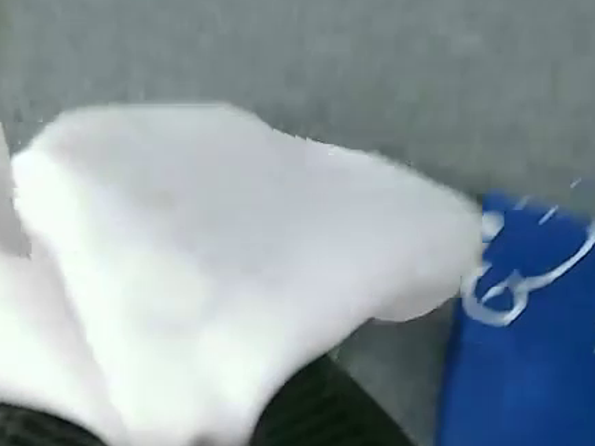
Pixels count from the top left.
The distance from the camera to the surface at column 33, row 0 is 33.8 cm.
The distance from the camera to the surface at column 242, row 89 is 34.1 cm.
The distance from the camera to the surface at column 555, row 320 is 31.9 cm.
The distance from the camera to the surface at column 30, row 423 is 9.4 cm.
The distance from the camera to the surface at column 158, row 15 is 34.3 cm.
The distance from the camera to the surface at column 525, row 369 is 31.3 cm.
